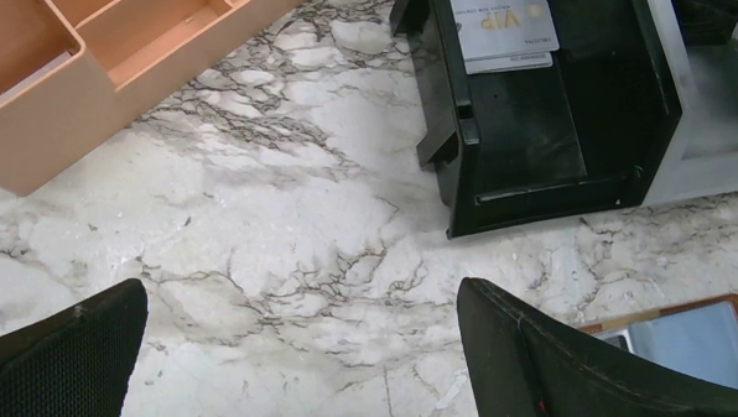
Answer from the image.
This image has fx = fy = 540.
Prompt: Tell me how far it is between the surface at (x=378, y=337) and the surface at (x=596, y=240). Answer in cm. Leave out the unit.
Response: 15.5

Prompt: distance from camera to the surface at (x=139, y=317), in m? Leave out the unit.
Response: 0.137

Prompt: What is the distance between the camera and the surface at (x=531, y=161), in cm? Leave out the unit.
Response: 35.8

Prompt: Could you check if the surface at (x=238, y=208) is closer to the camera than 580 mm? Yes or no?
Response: yes

